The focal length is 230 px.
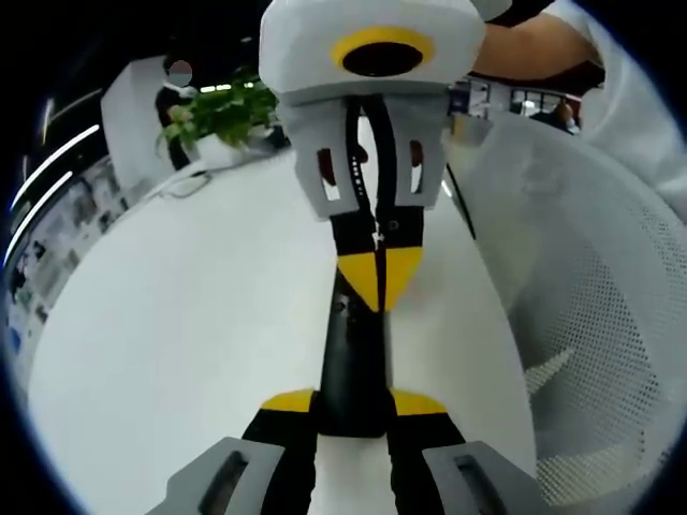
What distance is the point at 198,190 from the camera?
463mm

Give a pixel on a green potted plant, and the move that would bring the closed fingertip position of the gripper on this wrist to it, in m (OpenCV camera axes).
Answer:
(220,113), offset (-0.350, -0.481, 0.273)

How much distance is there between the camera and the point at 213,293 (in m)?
0.19

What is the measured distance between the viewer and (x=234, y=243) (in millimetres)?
253

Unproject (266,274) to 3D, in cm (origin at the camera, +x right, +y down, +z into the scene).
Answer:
(-8.6, -0.4, 20.8)

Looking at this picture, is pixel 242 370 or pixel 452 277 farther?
pixel 452 277

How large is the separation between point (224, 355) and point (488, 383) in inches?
7.49

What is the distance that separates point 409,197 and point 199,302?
208mm

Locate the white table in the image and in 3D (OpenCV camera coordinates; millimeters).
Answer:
(193, 322), at (-149, 41, 169)

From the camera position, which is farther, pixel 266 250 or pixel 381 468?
pixel 266 250

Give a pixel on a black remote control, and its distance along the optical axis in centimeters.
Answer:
[352,365], 13.4 centimeters

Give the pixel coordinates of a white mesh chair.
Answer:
(601,322)

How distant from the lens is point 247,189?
0.39 metres

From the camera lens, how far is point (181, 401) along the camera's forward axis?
0.377ft

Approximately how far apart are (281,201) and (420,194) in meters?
0.27

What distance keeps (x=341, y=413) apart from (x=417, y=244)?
10.8cm

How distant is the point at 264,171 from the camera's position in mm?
468

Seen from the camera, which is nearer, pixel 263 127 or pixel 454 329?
pixel 454 329

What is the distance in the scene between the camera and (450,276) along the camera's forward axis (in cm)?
19.1

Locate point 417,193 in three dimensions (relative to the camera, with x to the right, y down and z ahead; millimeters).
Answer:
(34, -46, 116)

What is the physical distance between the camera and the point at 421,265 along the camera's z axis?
0.667ft
